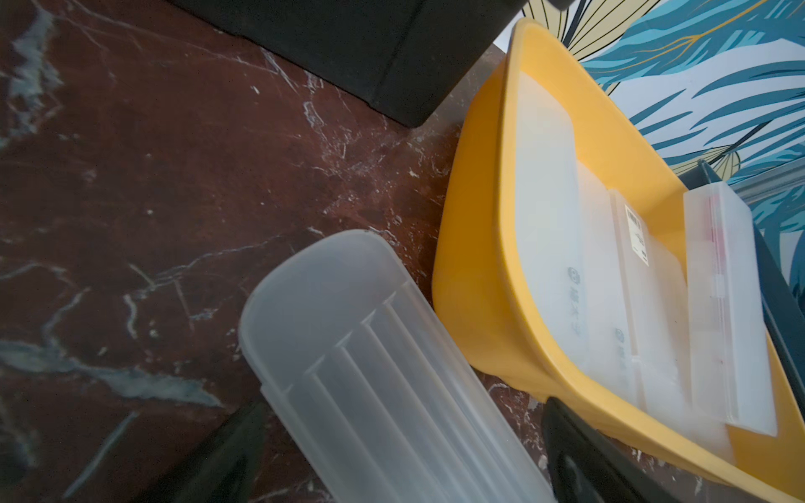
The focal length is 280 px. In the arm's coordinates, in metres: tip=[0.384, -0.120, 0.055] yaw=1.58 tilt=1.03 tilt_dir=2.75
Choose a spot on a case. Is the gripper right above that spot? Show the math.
Case: pixel (374, 361)
Going straight down, the gripper lands at: (357, 406)
Gap right in the image: about 0.006 m
Gap up in the image: about 0.018 m
Image right, in the arm's axes = (cos(yaw), sin(yaw)) = (cos(1.58), sin(1.58)) = (-0.009, 1.000)
Image up, in the arm's axes = (-sin(yaw), cos(yaw)) = (-1.000, -0.009)
Move = gap right * image right + gap up * image up = 0.006 * (-0.009, 1.000) + 0.018 * (-1.000, -0.009) = (-0.018, 0.006) m
New position = tip + move = (0.384, -0.120) + (-0.018, 0.006) = (0.366, -0.114) m
Length of the move = sqrt((-0.018)^2 + 0.006^2) = 0.019 m
Lined up (within 0.02 m)? 0.019 < 0.02, so yes
